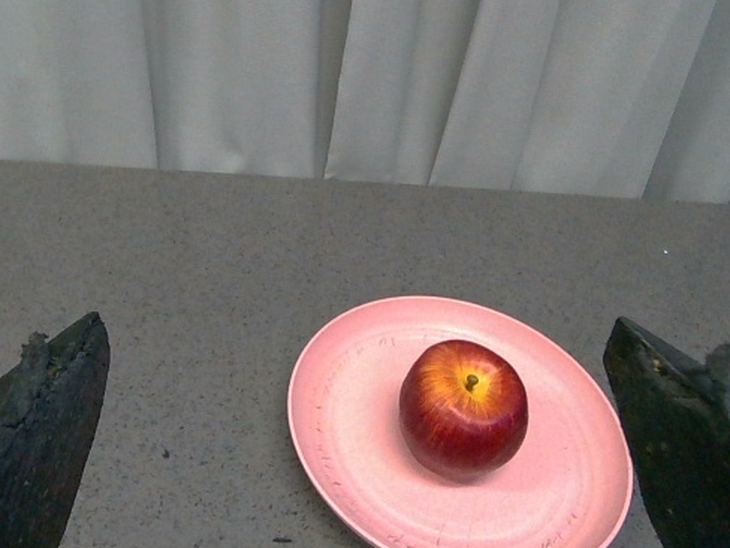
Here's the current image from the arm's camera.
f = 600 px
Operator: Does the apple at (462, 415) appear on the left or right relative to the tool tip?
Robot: Right.
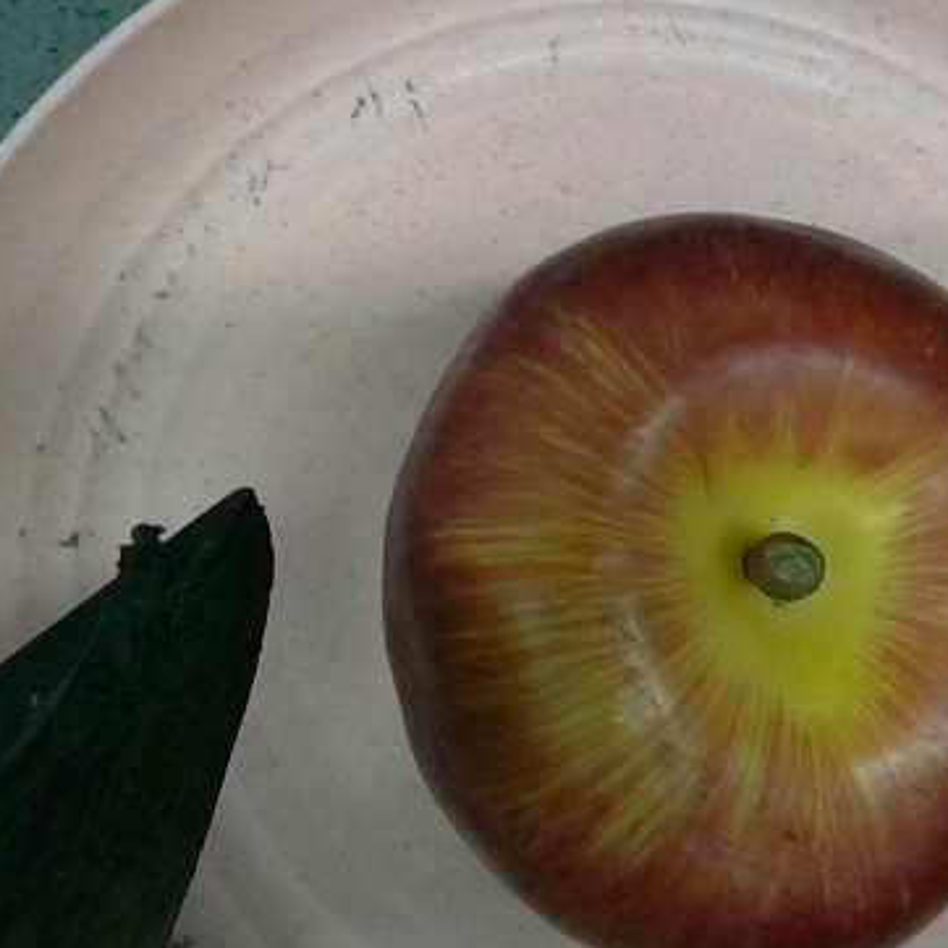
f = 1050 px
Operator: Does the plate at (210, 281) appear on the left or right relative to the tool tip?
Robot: Left.
